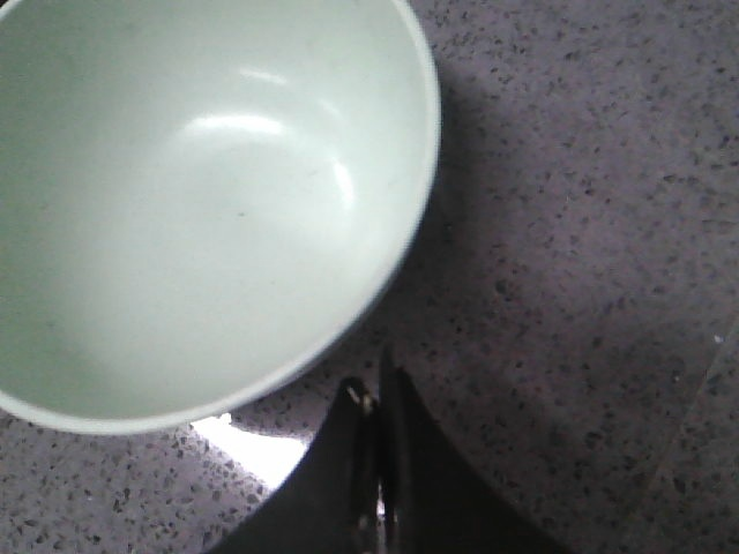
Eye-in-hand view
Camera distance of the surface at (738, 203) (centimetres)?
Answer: 16.3 centimetres
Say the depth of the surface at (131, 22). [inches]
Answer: 6.6 inches
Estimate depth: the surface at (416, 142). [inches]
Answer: 5.1 inches
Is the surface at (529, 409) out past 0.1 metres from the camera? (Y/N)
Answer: Y
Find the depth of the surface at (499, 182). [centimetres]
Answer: 17.7 centimetres
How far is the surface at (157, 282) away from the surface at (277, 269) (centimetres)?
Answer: 3.8 centimetres
